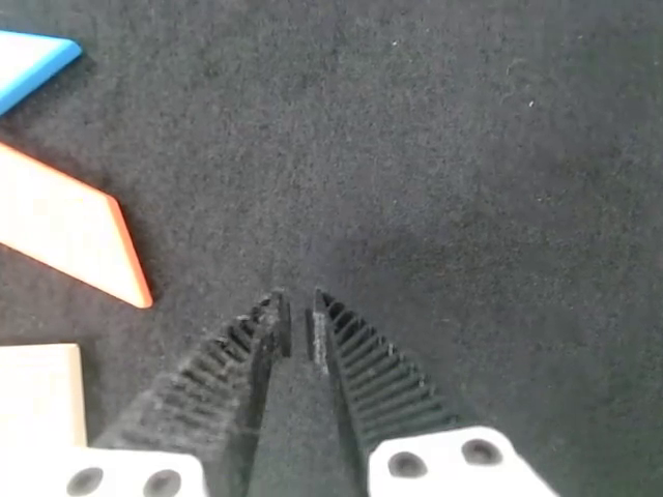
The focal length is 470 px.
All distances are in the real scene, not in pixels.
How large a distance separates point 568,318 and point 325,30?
12.3cm

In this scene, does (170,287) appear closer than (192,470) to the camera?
No

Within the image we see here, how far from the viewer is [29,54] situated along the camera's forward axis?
0.450 feet

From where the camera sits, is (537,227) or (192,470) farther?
(537,227)

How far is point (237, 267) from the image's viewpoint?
5.95 inches

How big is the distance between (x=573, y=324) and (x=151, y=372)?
0.457 ft

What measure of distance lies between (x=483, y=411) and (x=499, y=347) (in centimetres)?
2.2

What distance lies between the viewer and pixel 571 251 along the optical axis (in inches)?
6.17

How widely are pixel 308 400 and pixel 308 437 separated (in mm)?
12

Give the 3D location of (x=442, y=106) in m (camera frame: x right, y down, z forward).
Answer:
(0.038, -0.044, 0.152)

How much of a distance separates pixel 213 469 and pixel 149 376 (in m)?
0.085

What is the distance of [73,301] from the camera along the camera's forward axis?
0.489 feet

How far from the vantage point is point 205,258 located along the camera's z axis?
0.151 m

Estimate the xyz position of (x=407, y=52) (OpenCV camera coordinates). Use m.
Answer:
(0.026, -0.061, 0.151)

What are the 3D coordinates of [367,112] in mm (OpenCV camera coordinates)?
(13, -42, 151)

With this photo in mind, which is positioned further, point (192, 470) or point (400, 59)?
point (400, 59)

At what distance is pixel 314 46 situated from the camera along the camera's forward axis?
0.491 ft

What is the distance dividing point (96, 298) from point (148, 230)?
27mm

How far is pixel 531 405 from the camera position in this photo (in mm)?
158

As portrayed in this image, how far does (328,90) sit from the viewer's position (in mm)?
150

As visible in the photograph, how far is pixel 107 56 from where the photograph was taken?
0.147 meters
